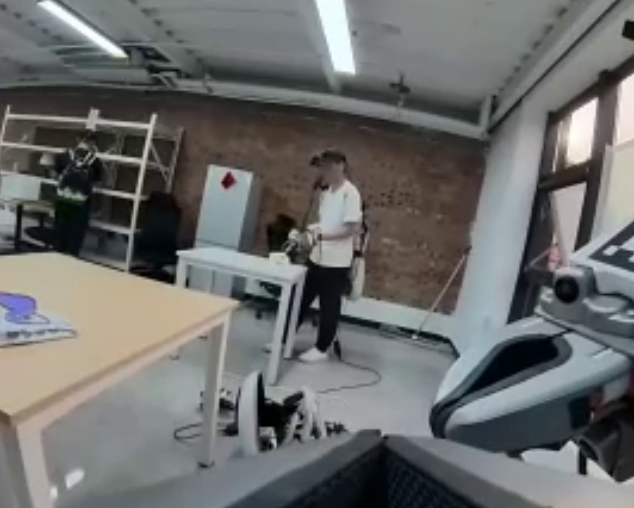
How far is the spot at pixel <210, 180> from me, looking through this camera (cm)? 414.8 centimetres.
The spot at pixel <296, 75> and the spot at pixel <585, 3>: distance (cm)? 354.6 centimetres.
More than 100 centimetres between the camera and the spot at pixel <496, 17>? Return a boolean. True
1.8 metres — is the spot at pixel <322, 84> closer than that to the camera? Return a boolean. False
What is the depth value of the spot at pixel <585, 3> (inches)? 61.8 inches.
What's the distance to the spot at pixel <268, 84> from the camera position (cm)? 463.2 centimetres.
